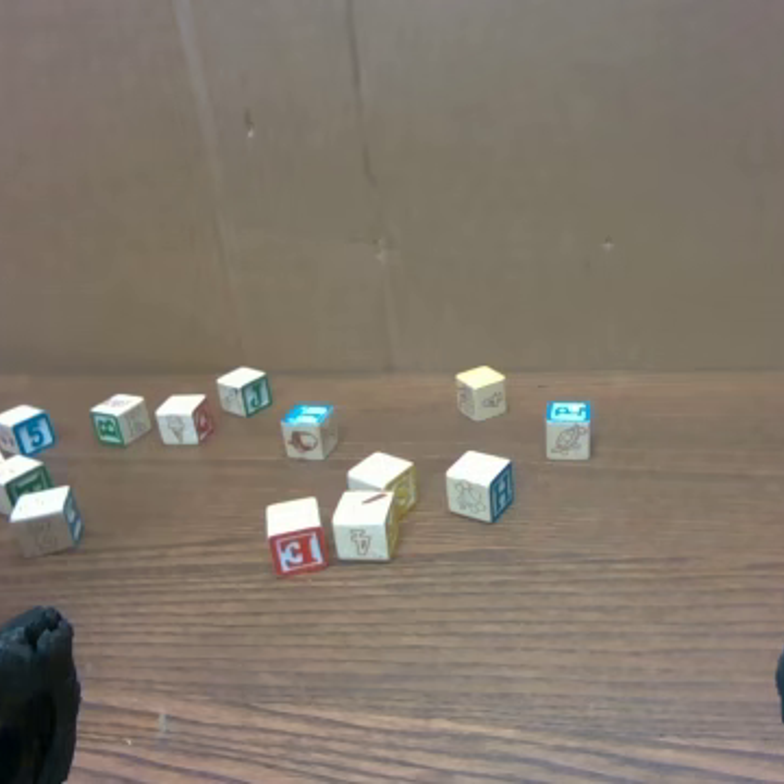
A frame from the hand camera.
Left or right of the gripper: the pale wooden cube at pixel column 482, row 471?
For the pale wooden cube at pixel column 482, row 471, it's right.
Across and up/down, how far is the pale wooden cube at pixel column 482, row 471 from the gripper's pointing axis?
The alignment correction needed for the pale wooden cube at pixel column 482, row 471 in the end effector's frame is 2.1 centimetres to the right and 15.4 centimetres down.
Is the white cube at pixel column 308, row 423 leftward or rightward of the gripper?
Should be left.
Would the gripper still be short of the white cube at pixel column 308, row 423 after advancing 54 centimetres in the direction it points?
no
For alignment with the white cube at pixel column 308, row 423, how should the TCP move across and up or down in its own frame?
The sideways and vertical offset from the gripper's axis to the white cube at pixel column 308, row 423 is 10.0 centimetres to the left and 15.9 centimetres down.
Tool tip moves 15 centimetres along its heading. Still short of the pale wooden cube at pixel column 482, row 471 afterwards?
yes
